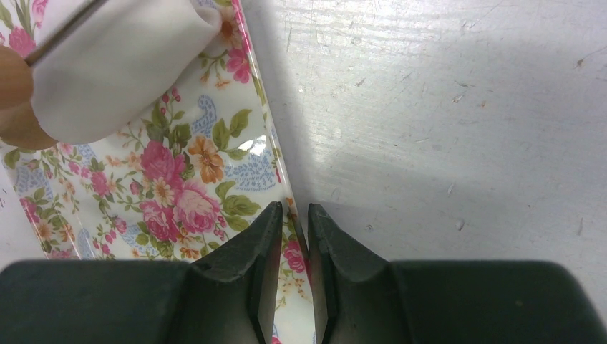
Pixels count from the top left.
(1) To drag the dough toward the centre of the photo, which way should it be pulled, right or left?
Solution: Right.
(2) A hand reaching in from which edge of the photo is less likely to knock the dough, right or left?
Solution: Right.
